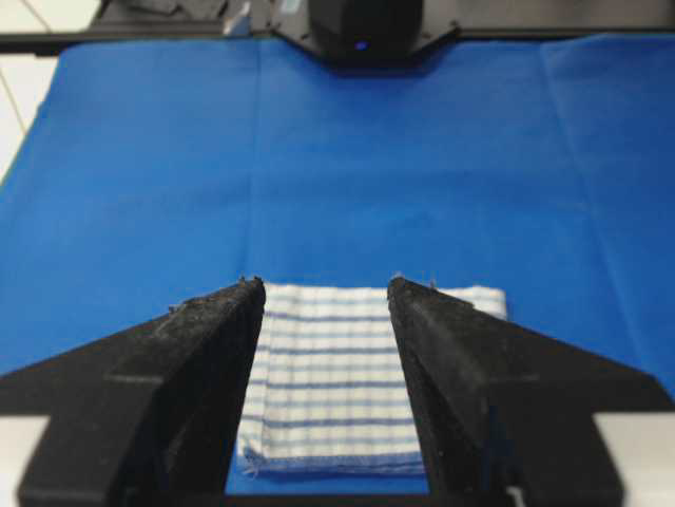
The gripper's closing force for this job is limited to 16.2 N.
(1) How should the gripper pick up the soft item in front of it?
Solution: Pinch an edge gently and lift slowly.
(2) Please compute the straight-line distance between the towel @ (328,370) and the point at (322,329). (in cm) Round it.
Solution: around 3 cm
(3) depth from camera for the towel @ (328,370)
(in cm) Round it.
Solution: around 46 cm
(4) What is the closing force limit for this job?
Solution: The closing force limit is 16.2 N.
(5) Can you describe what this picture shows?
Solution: A gripper with two black fingers is positioned over a striped white cloth lying on a blue covering.
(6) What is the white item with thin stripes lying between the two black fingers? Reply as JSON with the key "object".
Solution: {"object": "folded cloth"}
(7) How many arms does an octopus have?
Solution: Eight arms
